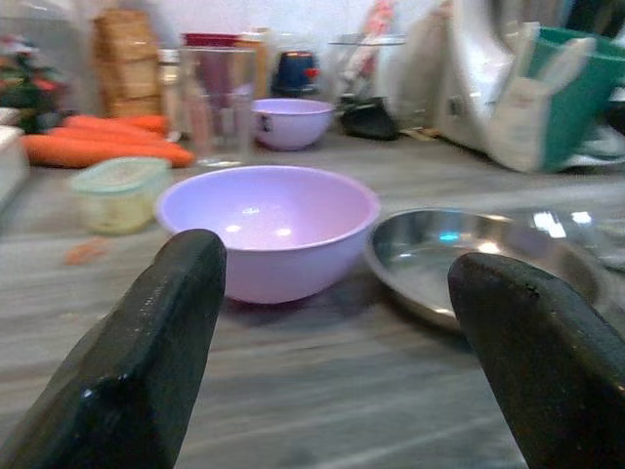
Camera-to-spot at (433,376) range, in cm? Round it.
Roughly 21 cm.
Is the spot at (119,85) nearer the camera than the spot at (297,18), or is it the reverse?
The spot at (119,85).
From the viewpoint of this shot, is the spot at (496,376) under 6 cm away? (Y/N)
N.
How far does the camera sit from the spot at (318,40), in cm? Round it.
Roughly 74 cm.
